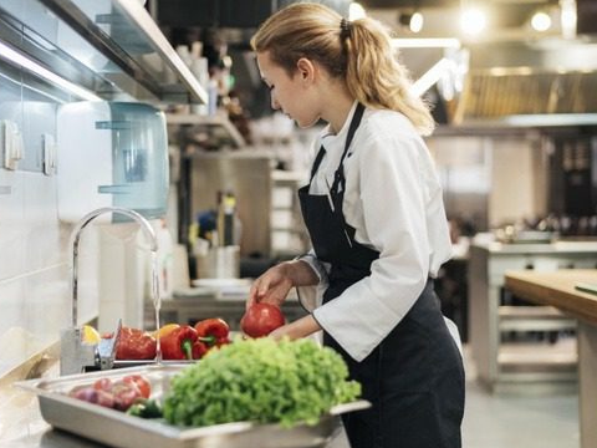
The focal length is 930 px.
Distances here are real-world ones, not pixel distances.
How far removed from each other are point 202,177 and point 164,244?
8.42 feet

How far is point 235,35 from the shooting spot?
5.30 m

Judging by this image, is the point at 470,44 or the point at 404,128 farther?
the point at 470,44

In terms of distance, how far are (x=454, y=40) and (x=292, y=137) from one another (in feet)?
22.8

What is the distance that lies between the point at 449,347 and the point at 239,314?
92.6 inches

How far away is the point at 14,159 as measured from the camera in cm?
210

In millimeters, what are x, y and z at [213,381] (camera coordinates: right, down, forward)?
(-127, 234, 1383)

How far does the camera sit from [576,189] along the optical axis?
12732 mm

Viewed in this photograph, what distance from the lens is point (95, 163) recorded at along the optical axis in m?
2.54

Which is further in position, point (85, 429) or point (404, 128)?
point (404, 128)

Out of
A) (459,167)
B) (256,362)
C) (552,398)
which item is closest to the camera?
(256,362)

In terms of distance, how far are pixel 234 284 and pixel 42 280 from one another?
249 cm

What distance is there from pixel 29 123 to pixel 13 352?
0.57m

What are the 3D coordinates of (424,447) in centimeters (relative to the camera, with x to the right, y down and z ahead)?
(28, 49, 204)

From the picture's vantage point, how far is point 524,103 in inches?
313

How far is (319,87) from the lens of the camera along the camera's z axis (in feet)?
6.96

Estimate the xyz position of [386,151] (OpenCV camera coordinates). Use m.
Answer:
(0.18, -0.15, 1.93)

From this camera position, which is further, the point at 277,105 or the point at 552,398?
the point at 552,398

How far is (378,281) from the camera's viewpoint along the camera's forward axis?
6.14 ft

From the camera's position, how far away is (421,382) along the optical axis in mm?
2084

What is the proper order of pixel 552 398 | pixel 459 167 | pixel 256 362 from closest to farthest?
pixel 256 362 < pixel 552 398 < pixel 459 167

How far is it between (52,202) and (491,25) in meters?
6.11

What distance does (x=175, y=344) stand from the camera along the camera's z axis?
7.61 ft
